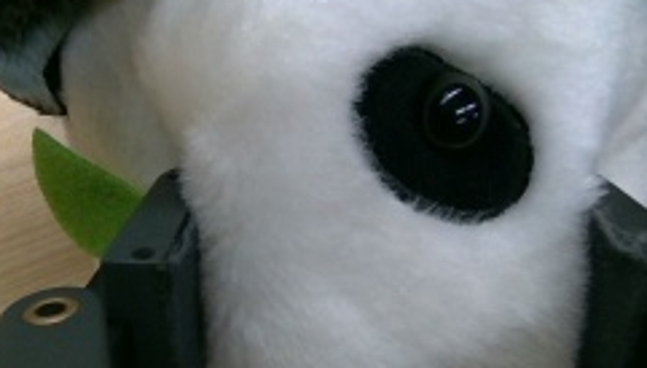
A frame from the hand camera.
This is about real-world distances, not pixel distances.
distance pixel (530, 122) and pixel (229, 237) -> 40 mm
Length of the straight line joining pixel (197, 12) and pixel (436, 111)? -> 33 mm
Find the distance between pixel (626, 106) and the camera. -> 78 mm
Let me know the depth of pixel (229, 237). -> 75 mm
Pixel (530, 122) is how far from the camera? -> 72 mm
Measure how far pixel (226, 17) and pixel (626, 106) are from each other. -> 54 mm
